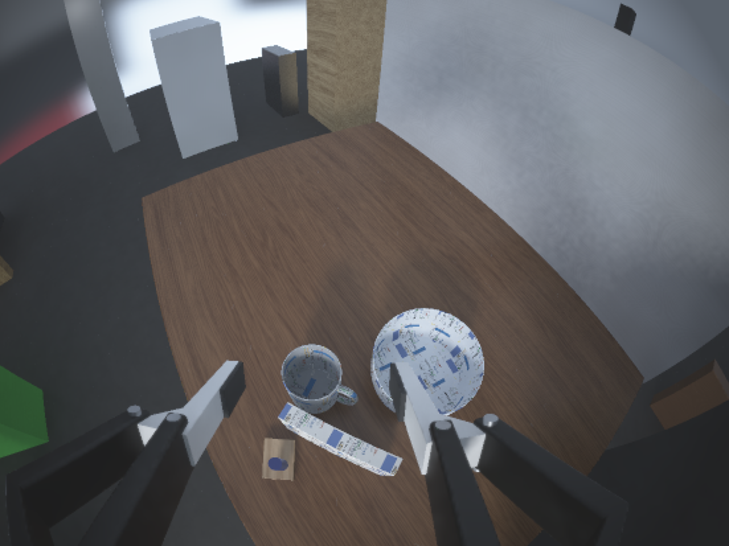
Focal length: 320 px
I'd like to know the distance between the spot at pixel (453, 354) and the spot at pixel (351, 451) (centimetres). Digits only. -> 25.7
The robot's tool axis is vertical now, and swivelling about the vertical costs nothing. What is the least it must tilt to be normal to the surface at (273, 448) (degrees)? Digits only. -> 0
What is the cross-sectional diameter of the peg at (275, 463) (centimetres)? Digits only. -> 1.7
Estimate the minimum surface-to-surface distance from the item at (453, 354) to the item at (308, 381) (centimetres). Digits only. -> 3.1
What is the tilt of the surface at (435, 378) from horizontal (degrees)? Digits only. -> 0
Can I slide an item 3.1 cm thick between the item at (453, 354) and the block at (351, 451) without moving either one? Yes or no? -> Yes
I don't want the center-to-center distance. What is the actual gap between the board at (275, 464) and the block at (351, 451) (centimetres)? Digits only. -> 1.0
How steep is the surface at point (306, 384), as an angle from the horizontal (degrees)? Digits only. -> 0
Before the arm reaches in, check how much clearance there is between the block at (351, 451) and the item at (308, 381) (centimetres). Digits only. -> 1.2
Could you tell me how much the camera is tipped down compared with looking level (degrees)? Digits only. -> 53
